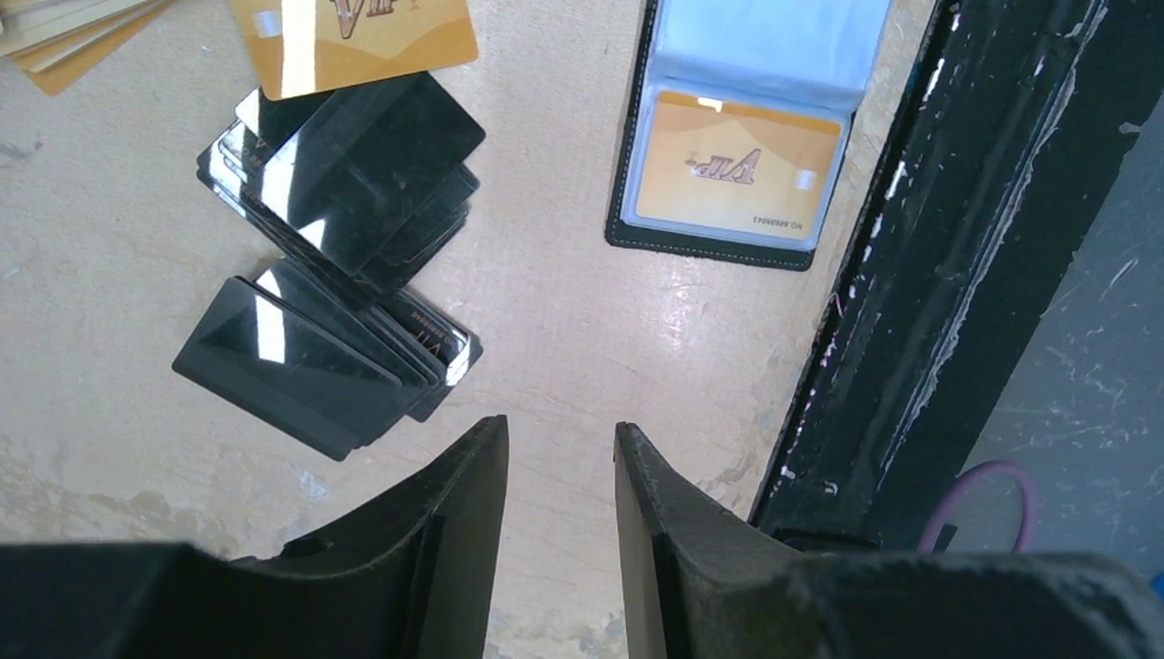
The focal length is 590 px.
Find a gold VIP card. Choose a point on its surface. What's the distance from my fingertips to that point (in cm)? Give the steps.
Where the fingertips would meet: at (559, 431), depth ≈ 14.8 cm
Gold VIP card: at (328, 44), depth ≈ 22.8 cm
Forward = object depth - fingertip depth = 22.8 - 14.8 = 8.0 cm
Right of the fingertips ≈ -9.5 cm
Down from the fingertips ≈ -13.7 cm
Straight-line distance = √(forward² + right² + down²) = √(8.0² + (-9.5)² + (-13.7)²) = 18.5 cm
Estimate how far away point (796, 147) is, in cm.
26.3
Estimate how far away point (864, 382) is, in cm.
32.2
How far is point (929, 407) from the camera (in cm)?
32.8
